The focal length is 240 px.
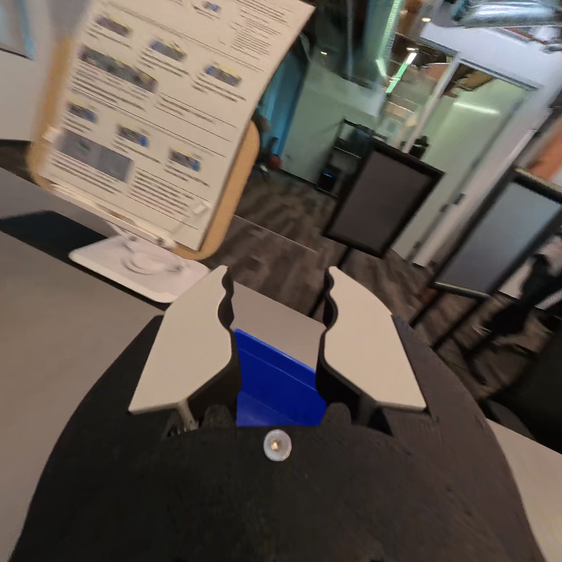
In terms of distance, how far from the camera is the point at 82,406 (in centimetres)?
6.2

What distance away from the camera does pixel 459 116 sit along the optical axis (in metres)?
3.40

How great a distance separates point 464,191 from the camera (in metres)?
3.22

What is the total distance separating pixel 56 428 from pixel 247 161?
398 millimetres

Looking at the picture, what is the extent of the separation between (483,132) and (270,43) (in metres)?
4.13

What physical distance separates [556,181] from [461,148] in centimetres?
123.2

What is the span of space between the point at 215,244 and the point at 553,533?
0.73 m

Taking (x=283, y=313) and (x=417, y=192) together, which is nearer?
(x=283, y=313)

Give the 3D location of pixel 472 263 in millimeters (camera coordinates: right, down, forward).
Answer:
(498, -44, 612)

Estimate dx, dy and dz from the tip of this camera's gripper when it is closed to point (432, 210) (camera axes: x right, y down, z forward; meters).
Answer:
(2.315, -1.071, 3.463)

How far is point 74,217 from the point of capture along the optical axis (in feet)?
1.83

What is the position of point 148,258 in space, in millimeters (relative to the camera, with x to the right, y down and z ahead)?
(-290, -49, 516)

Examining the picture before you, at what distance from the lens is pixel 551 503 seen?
43.5 cm

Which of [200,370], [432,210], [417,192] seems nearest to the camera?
[200,370]

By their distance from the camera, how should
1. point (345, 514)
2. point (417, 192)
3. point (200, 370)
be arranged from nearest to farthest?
point (345, 514), point (200, 370), point (417, 192)

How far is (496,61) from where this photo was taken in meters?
2.57

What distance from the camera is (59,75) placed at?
35.5 centimetres

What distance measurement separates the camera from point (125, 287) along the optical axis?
447 millimetres

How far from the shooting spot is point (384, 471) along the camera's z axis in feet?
0.15

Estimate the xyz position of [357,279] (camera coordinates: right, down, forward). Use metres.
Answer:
(0.862, -0.018, 2.654)

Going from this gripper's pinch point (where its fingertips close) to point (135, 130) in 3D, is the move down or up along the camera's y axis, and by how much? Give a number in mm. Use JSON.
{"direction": "up", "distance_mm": 219}

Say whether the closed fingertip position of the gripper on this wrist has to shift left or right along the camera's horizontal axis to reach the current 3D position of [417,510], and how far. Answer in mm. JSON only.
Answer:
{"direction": "right", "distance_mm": 26}

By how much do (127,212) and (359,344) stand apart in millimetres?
416

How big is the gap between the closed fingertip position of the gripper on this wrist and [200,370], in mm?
85

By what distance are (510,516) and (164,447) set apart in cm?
6.8

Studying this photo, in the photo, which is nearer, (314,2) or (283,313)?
(283,313)

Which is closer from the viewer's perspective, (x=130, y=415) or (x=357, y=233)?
(x=130, y=415)
